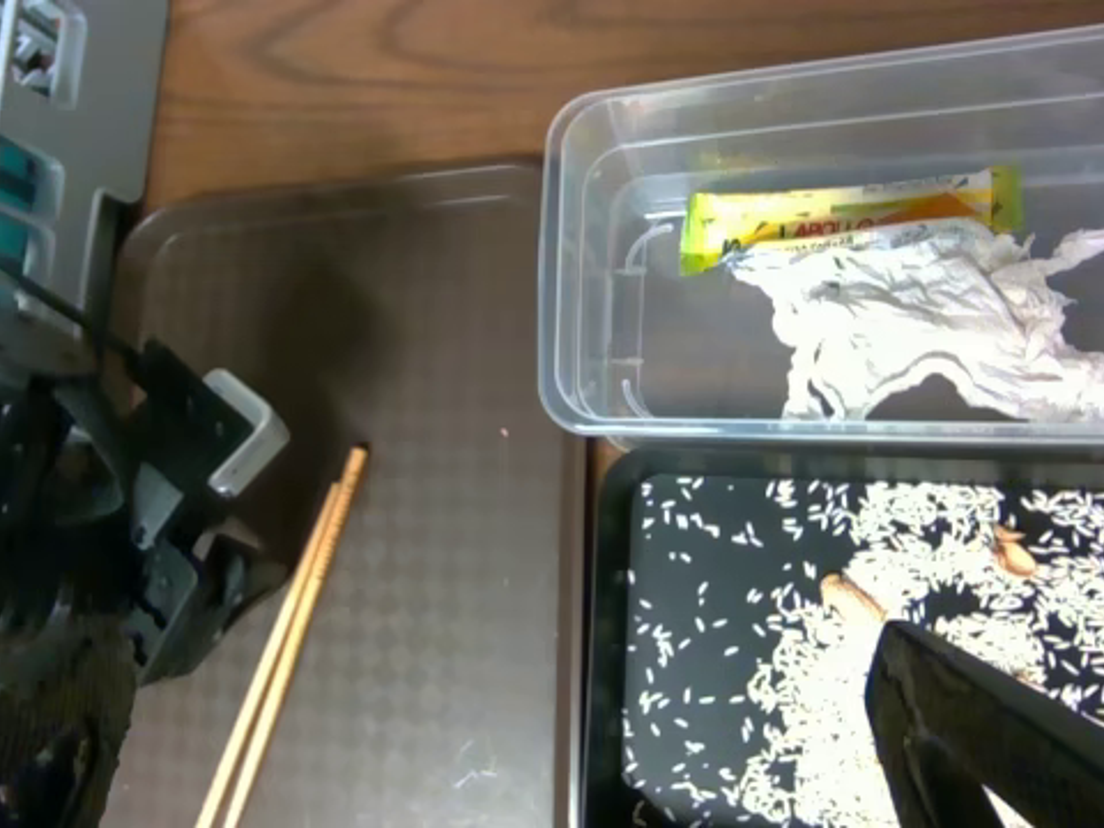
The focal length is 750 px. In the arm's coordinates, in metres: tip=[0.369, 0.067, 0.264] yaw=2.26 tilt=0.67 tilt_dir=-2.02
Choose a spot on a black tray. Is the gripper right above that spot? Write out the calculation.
Black tray: pixel (1052, 472)
Spot straight below the gripper: (673, 582)
Gap right in the image ≈ 0.154 m
Gap up in the image ≈ 0.048 m
Image right, in the arm's axes = (cos(yaw), sin(yaw)) = (cos(2.26), sin(2.26)) = (-0.636, 0.772)
Image up, in the arm's axes = (-sin(yaw), cos(yaw)) = (-0.772, -0.636)
Move = gap right × image right + gap up × image up = 0.154 × (-0.636, 0.772) + 0.048 × (-0.772, -0.636) = (-0.135, 0.088) m
Goal = tip + move = (0.369, 0.067) + (-0.135, 0.088) = (0.234, 0.155) m
Distance to move = √((-0.135)² + 0.088²) = 0.161 m
Lined up (within 0.02 m)? 0.161 ≥ 0.02, so no
